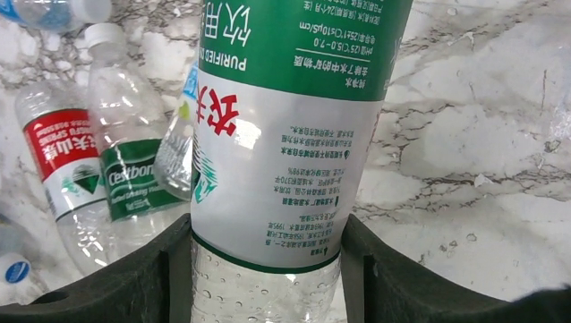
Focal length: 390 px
Q: Point (541, 46) is how far from point (248, 260)? Use centimetres.
A: That's roughly 22.0cm.
Q: Which sits in front relative to the camera, point (428, 141) or point (238, 304)?
A: Point (238, 304) is the nearer one.
Q: Tell me the distance from the viewpoint to point (248, 260). Use centimetres.
A: Somewhere near 11.6cm.
Q: Tell me the distance between the camera and point (31, 72). Use centimetres.
A: It's 43.8cm away.
Q: What distance is point (541, 46) from the camera at? Use centimetres.
A: It's 22.8cm away.
Q: Report the depth value at point (246, 12). Use centimetres.
A: I'd say 9.3cm.
Q: How far is point (238, 304) from point (428, 141)? Use centimetres.
A: roughly 18.2cm
